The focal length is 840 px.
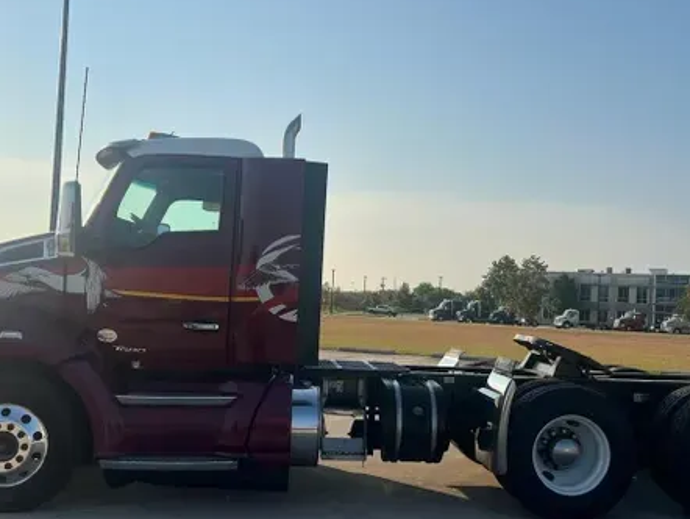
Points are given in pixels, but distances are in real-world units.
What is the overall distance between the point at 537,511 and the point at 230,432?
2508mm

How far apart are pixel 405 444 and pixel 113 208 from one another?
3.08 metres

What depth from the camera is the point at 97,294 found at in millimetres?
6640

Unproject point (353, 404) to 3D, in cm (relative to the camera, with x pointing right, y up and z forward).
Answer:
(8, -130, 747)

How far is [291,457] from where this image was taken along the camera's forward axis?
643cm

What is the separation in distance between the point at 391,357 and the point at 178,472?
15.9 metres

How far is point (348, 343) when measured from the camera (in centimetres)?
2773

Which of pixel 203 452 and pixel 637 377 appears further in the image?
pixel 637 377

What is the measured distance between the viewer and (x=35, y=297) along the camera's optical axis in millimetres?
6683

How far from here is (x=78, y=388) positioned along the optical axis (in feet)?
20.7

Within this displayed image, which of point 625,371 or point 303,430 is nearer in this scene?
point 303,430

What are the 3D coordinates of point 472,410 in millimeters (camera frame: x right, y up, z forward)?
(1112, -1318, 7255)

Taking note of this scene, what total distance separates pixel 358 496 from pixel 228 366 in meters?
1.65

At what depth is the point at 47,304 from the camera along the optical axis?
6.70 metres

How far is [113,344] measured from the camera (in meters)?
6.65

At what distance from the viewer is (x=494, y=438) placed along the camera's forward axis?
6734 mm

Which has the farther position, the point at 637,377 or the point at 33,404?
the point at 637,377

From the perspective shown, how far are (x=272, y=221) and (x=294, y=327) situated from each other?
0.88 m

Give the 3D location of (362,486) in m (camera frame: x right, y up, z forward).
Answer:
(0.16, -2.08, 7.59)

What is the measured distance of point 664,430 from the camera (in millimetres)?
6899

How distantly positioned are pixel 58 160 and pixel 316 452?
9207mm
